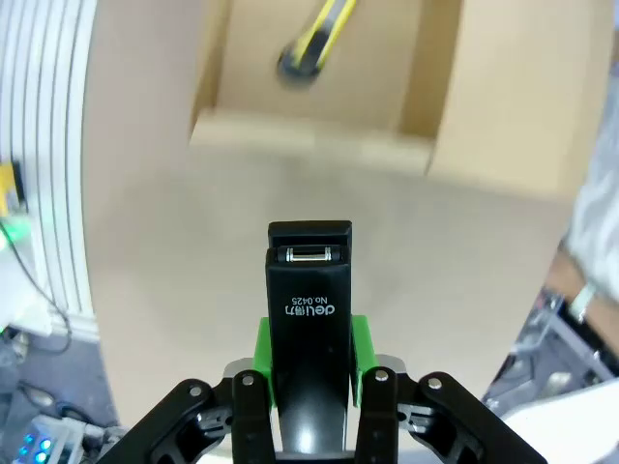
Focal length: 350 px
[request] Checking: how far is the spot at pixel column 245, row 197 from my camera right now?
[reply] I'd say 34.0 cm.
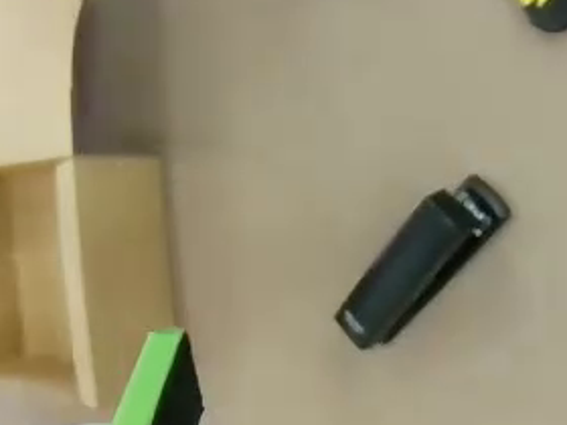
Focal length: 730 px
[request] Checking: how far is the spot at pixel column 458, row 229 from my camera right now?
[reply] I'd say 36.9 cm.
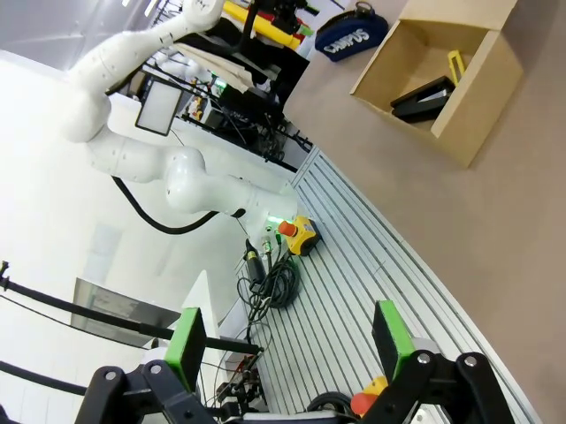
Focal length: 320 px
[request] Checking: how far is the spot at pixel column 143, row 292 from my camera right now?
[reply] I'd say 225.3 cm.
